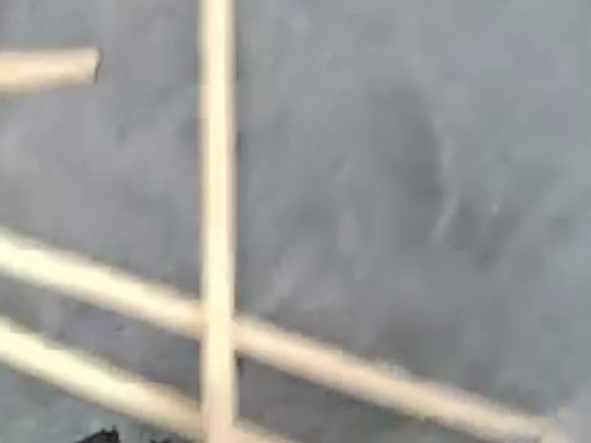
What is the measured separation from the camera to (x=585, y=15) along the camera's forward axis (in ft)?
0.745

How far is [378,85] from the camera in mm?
205

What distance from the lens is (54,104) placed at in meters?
0.183

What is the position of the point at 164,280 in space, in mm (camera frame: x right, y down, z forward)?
(-25, 11, 180)

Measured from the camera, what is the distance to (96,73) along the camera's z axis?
0.187 m

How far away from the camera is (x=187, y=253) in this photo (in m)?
0.184

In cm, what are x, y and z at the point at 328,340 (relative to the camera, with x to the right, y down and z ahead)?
(0.7, 2.4, 18.6)

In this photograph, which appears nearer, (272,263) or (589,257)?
(272,263)

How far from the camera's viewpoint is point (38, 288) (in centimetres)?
17.2

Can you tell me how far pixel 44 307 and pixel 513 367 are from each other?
97 mm

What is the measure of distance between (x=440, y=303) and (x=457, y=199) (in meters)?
0.023

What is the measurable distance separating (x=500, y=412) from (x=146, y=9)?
109 millimetres

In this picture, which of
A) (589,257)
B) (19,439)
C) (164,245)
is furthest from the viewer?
(589,257)

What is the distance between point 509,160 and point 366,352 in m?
0.055

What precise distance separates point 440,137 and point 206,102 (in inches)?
2.02

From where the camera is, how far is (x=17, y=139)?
179 mm

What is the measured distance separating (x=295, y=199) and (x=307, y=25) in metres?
0.038

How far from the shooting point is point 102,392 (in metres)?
0.165

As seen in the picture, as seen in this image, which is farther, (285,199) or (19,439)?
(285,199)

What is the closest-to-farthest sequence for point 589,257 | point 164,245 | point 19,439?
point 19,439, point 164,245, point 589,257

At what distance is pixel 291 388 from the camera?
0.181 metres

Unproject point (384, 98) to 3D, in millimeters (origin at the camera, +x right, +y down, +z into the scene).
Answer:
(19, -26, 205)
